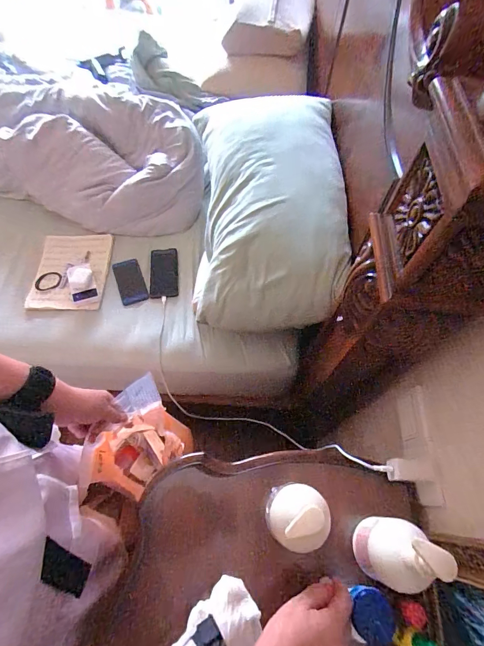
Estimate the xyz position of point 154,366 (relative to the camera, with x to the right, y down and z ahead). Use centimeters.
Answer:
(-20.9, 10.4, 81.6)

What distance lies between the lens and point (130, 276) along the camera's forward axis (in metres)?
0.893

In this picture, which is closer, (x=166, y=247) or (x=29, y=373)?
(x=29, y=373)

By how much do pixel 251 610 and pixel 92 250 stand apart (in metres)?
0.857

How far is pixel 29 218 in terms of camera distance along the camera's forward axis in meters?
0.975

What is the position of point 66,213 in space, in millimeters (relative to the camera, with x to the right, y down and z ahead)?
(-490, -305, 950)

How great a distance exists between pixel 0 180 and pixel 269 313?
86.7 cm

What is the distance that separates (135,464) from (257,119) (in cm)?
85.2

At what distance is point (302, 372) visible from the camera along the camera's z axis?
2.642 feet

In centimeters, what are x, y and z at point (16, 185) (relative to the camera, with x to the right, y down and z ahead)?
(-63.3, -38.6, 95.2)

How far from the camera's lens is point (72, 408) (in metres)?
0.475

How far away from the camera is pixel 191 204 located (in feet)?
3.224

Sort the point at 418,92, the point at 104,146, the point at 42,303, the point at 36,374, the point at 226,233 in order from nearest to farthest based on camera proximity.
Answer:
1. the point at 418,92
2. the point at 36,374
3. the point at 226,233
4. the point at 42,303
5. the point at 104,146

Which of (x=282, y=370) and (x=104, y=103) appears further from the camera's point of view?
(x=104, y=103)

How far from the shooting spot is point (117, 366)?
82.1 centimetres

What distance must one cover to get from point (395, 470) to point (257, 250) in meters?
0.446

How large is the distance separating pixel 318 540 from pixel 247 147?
743mm

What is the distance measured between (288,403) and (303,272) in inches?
14.83

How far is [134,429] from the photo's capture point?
2.550 ft

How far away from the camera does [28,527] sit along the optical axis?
0.919 ft

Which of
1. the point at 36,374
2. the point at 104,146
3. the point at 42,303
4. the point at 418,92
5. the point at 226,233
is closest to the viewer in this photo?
the point at 418,92

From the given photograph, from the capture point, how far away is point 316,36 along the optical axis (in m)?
1.144

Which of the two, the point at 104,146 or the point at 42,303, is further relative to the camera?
the point at 104,146
